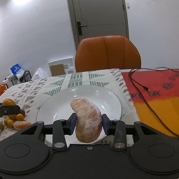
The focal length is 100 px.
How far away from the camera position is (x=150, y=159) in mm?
38

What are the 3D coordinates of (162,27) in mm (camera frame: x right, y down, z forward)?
(634, -551, 602)

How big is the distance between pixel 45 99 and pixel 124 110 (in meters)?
0.267

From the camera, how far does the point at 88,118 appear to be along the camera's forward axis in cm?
12.7

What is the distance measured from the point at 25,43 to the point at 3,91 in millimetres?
1227

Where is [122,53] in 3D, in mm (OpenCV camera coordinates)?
(242, -270, 708)

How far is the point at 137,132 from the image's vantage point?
70 mm

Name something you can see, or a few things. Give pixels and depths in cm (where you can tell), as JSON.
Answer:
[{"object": "black cable", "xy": [146, 88]}, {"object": "large peeled pomelo segment", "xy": [88, 121], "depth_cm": 12.4}, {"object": "orange", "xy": [9, 102], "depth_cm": 16.7}, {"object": "peeled citrus segment", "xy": [21, 124], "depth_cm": 23.0}, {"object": "plate", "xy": [59, 103], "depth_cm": 29.4}]

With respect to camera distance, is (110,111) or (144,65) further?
(144,65)

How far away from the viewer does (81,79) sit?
43.8 centimetres

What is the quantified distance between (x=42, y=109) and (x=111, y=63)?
0.630 meters

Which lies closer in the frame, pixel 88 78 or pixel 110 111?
pixel 110 111

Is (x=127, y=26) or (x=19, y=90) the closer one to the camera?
(x=19, y=90)

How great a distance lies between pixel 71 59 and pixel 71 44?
9.92 inches

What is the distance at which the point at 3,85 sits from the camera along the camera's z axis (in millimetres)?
1781

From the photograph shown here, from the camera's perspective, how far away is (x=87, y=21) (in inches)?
53.19

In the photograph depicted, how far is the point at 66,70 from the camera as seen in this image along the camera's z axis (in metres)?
1.754

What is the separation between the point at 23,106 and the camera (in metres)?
0.328
